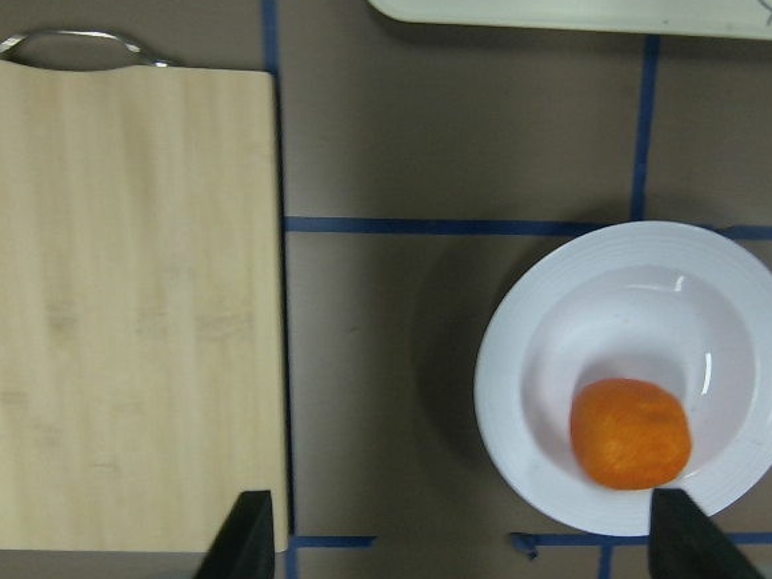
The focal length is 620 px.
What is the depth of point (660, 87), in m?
0.405
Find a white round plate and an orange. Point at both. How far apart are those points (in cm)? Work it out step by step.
White round plate: pixel (663, 302), depth ≈ 42.8 cm
Orange: pixel (631, 438), depth ≈ 38.1 cm
Gap across the image ≈ 9.1 cm
Depth gap = 42.8 − 38.1 = 4.7 cm
Straight-line distance = √(gap across the image² + depth gap²) = √(9.1² + 4.7²) = 10.2 cm
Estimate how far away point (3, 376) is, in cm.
41.3
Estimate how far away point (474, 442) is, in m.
0.455
